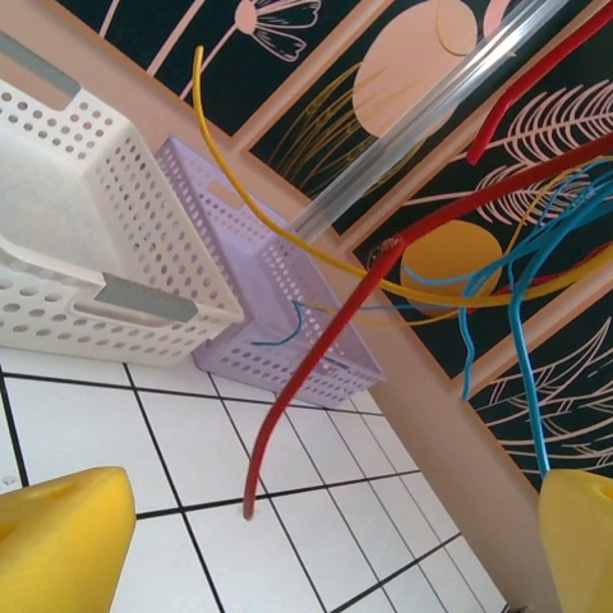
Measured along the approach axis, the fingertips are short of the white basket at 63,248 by 33.5 centimetres.
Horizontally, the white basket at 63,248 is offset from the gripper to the left.
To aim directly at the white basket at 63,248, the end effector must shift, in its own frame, down.
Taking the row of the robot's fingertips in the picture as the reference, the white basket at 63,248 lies above it.
